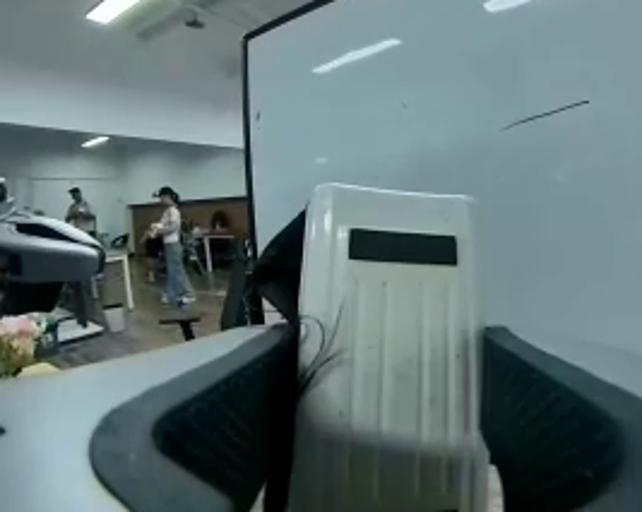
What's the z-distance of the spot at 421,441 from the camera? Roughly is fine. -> 10 centimetres.
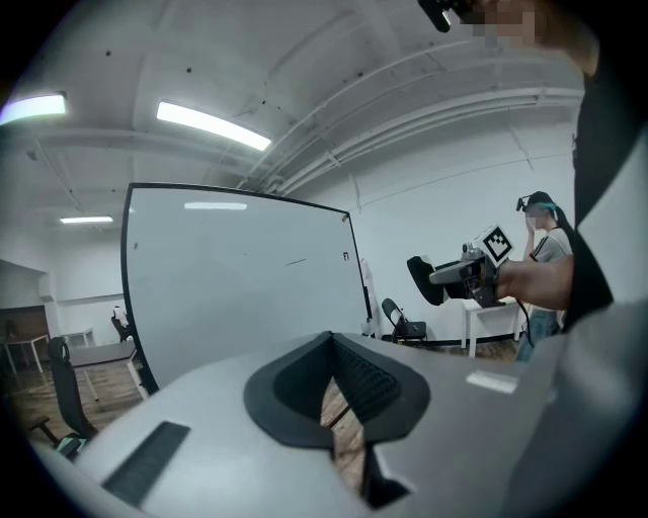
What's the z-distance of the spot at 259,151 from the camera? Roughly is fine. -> 234 centimetres.
